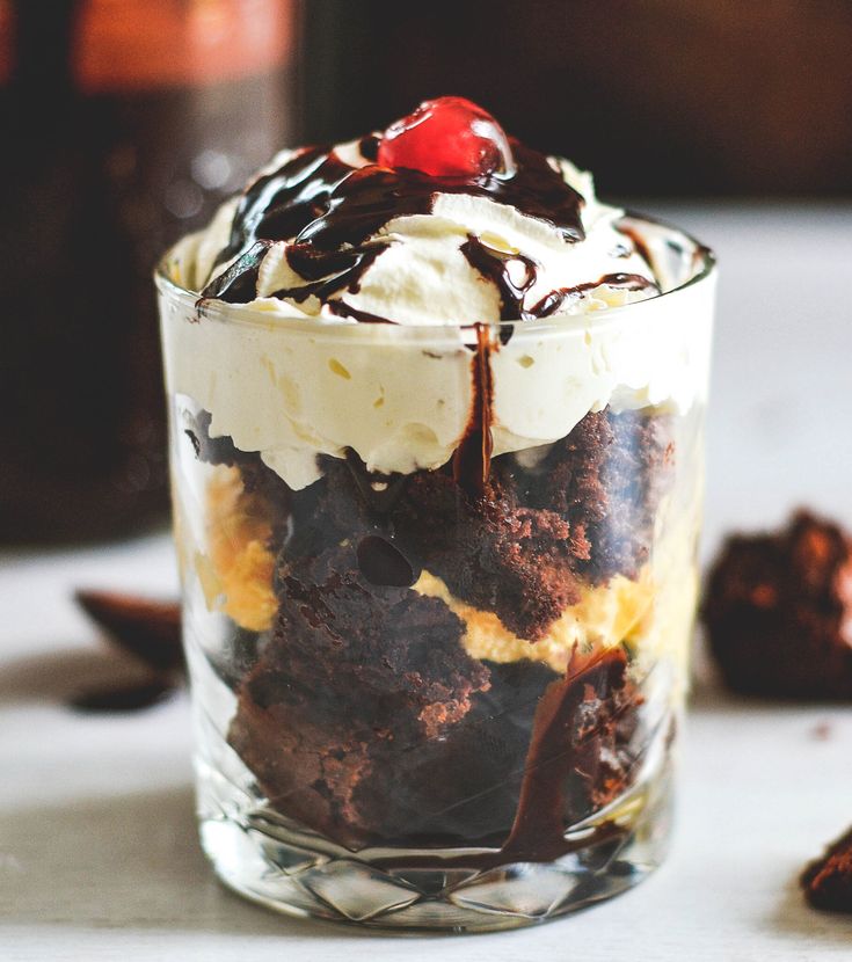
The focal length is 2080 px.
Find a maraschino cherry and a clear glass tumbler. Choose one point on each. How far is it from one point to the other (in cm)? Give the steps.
Maraschino cherry: pixel (448, 141), depth ≈ 32.1 cm
Clear glass tumbler: pixel (441, 595), depth ≈ 30.6 cm
Offset across the image ≈ 6.9 cm
Depth offset = 32.1 - 30.6 = 1.5 cm
Distance = √(offset across the image² + depth offset²) = √(6.9² + 1.5²) = 7.1 cm
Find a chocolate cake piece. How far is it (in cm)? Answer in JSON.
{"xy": [349, 691], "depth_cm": 31.4}
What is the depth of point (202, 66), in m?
0.461
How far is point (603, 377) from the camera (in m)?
0.305
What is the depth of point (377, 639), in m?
0.310
